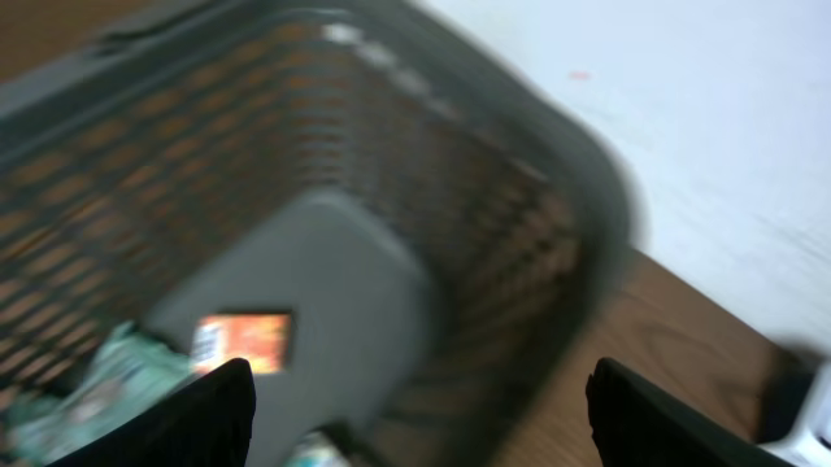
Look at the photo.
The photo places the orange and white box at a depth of 39.5 centimeters.
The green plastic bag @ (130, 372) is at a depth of 34.9 centimeters.
